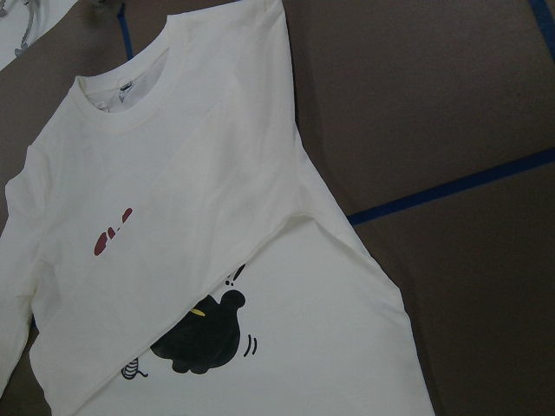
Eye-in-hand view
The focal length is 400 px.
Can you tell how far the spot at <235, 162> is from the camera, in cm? About 41.8 centimetres
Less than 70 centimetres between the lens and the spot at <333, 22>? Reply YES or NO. YES
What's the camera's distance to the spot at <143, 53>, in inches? About 19.2 inches
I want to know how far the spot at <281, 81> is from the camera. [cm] About 39.8 centimetres
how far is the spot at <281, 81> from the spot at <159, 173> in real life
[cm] About 17.7 centimetres
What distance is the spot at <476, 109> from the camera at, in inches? About 12.5 inches
